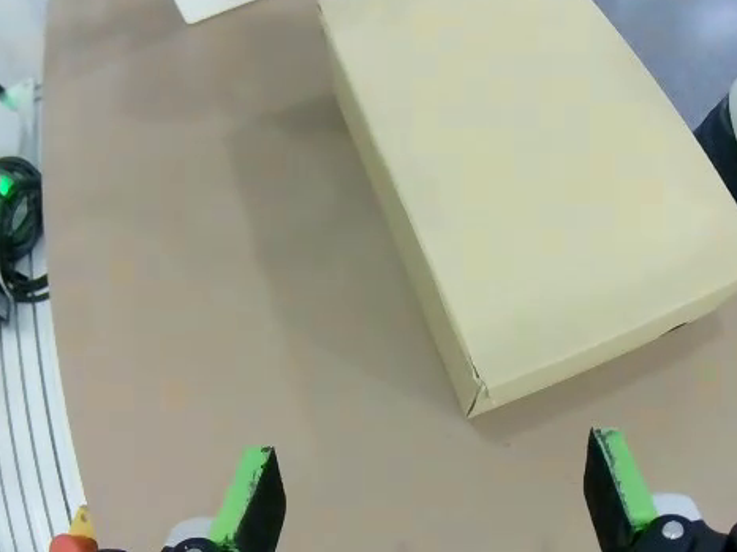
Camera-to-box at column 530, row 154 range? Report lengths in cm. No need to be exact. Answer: About 36 centimeters.
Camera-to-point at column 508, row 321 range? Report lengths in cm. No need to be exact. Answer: About 32 centimeters.
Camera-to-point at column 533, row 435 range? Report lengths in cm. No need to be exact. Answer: About 41 centimeters.
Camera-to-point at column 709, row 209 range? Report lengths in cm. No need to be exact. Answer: About 33 centimeters.
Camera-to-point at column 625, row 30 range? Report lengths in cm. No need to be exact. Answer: About 179 centimeters.
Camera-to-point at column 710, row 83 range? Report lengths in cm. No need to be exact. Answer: About 167 centimeters.
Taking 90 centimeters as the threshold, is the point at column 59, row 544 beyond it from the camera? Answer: No.
